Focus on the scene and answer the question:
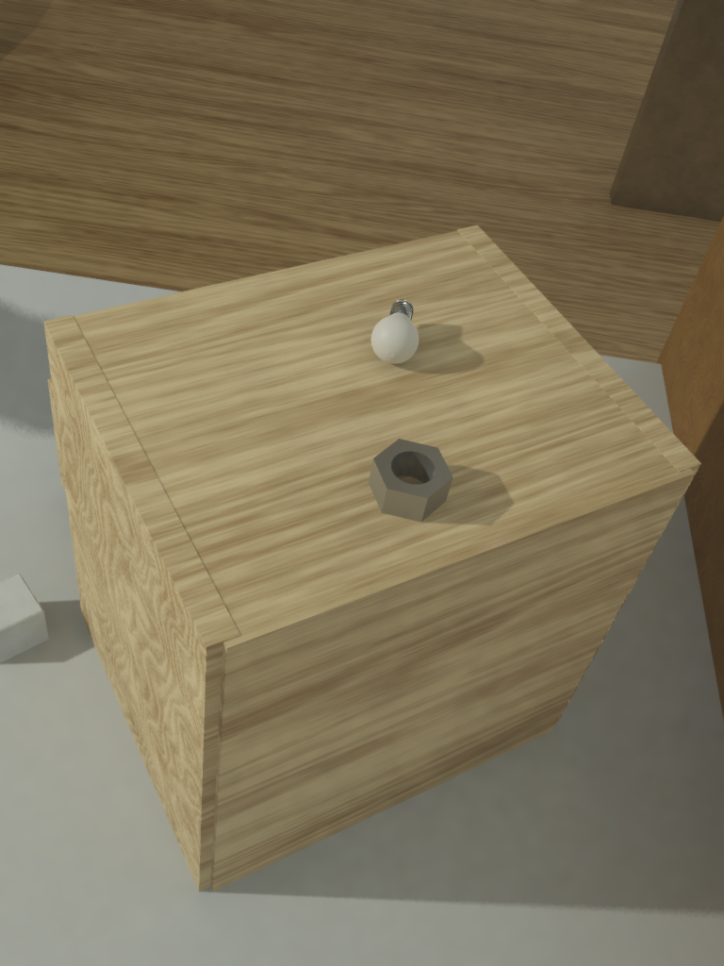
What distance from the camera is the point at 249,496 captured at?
18.38 inches

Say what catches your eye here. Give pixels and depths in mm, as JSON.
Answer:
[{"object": "bulb", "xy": [396, 334], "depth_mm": 520}]

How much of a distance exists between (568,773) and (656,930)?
0.108m

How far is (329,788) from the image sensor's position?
1.911 feet

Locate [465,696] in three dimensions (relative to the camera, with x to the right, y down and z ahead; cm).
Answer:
(5.8, 12.0, 58.3)

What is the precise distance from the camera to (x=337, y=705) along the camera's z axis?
0.506 m

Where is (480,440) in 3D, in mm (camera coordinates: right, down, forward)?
(58, -21, 510)

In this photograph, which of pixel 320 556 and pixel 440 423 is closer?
pixel 320 556

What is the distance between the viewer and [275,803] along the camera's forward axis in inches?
22.02

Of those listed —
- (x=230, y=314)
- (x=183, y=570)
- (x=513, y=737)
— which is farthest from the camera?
(x=513, y=737)

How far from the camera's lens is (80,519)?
1.981ft

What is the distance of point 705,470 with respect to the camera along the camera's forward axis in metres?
0.837

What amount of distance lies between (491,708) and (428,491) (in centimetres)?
21.2

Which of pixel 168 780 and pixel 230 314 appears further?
pixel 168 780

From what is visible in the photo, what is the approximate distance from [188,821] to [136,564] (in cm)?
16.9

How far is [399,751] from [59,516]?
13.18 inches

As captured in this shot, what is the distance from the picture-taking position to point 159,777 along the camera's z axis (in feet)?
2.030

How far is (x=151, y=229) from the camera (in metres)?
2.280
